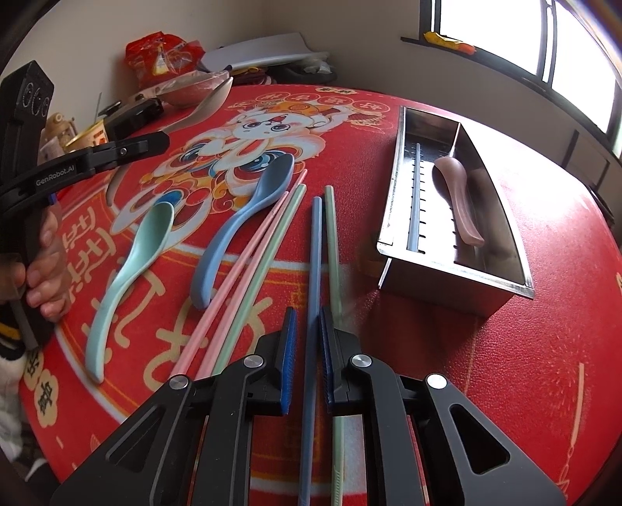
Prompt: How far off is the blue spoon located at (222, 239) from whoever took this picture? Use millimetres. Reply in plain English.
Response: Measured from the camera, the blue spoon located at (222, 239) is 143 millimetres away.

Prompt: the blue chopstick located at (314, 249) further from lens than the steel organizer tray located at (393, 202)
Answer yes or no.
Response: Yes.

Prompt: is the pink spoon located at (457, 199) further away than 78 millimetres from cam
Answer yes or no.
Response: Yes.

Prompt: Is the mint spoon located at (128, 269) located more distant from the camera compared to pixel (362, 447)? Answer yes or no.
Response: Yes.

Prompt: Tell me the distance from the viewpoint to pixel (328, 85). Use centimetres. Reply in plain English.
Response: Relative to the camera, pixel (328, 85) sits at a depth of 104.7 centimetres.

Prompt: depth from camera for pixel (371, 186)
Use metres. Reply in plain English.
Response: Relative to the camera, pixel (371, 186) sits at a depth of 0.205 metres.

